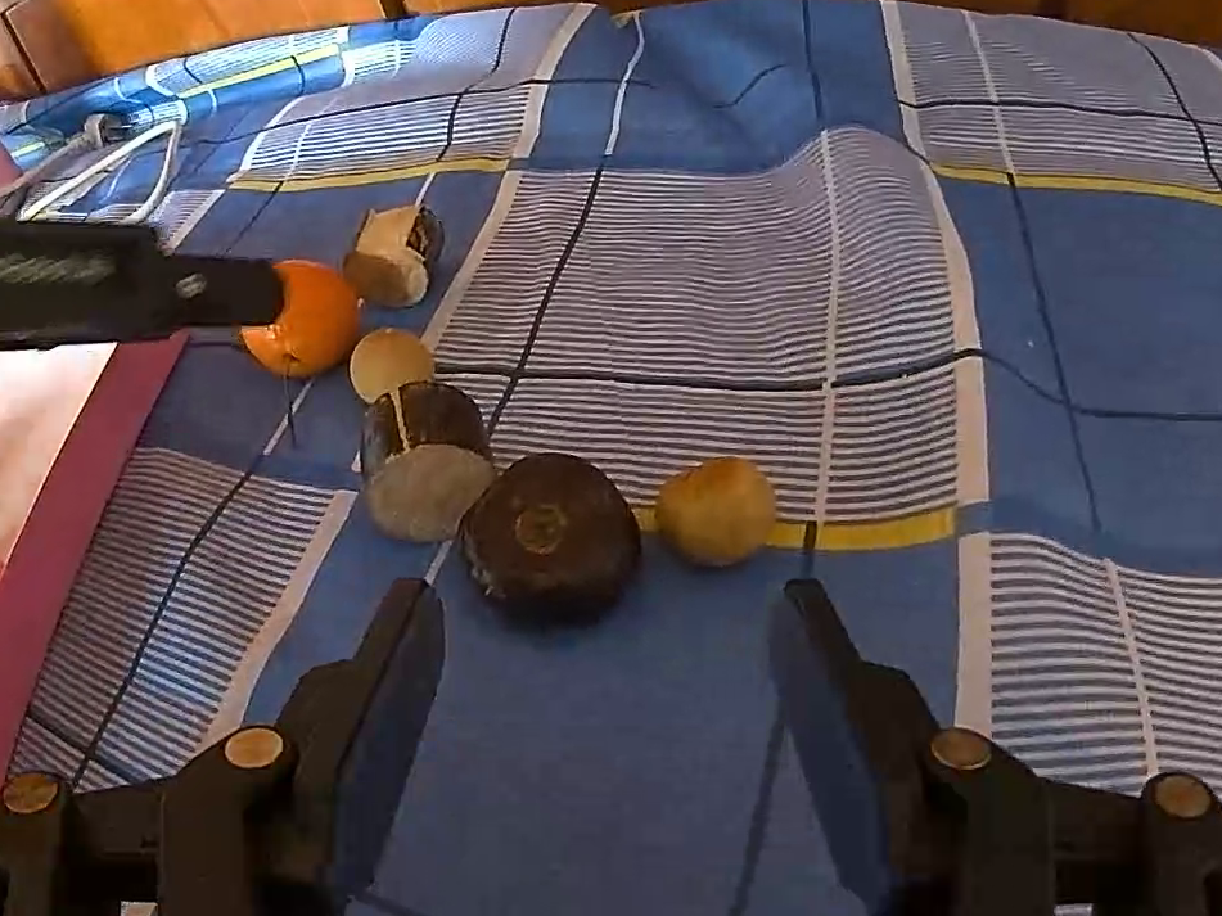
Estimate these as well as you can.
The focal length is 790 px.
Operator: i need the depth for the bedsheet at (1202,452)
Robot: 16.9 centimetres
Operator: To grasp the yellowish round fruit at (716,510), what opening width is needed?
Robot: 2.7 centimetres
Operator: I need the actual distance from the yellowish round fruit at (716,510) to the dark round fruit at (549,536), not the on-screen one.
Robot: 3.8 centimetres
